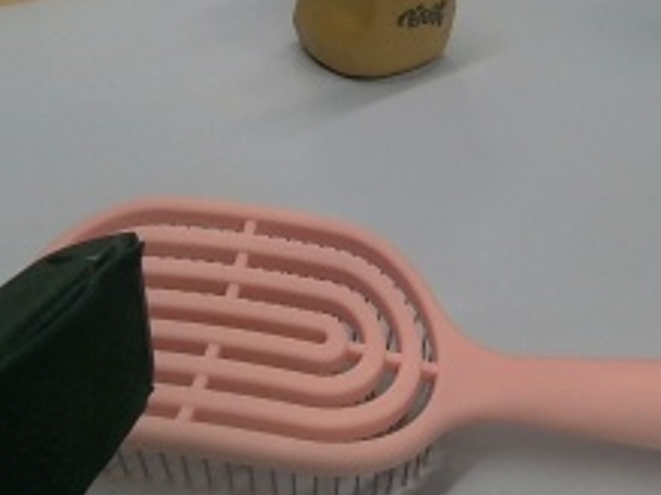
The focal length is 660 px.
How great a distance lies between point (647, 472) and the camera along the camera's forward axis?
6.93 inches

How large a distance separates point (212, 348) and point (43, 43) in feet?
0.81

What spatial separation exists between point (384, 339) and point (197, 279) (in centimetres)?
5.1

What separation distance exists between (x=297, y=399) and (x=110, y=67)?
230 millimetres

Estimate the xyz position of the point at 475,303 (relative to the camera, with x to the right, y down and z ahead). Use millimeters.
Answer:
(50, 19, 221)

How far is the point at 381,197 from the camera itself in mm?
261

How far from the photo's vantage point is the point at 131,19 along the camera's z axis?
36.6cm

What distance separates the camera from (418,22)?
31.8 centimetres

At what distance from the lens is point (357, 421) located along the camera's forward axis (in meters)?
0.15

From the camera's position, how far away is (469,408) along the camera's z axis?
0.16m

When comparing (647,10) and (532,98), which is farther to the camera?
(647,10)

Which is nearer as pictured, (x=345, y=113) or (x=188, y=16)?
(x=345, y=113)

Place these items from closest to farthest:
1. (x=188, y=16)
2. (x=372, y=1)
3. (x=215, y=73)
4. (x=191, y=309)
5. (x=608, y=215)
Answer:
1. (x=191, y=309)
2. (x=608, y=215)
3. (x=372, y=1)
4. (x=215, y=73)
5. (x=188, y=16)

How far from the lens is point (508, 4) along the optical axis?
42.7 centimetres

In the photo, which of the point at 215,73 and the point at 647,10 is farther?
the point at 647,10

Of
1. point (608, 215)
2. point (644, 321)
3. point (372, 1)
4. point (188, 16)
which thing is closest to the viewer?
point (644, 321)

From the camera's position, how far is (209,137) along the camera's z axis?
28.4 centimetres

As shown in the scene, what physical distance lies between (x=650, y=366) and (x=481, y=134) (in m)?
0.16

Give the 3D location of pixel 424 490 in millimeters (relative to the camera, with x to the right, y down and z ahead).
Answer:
(25, 63, 170)

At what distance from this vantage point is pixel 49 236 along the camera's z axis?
23.4 cm

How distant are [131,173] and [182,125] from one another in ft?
0.13

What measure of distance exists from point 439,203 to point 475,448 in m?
0.11

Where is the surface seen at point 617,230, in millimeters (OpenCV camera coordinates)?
(116, -7, 255)
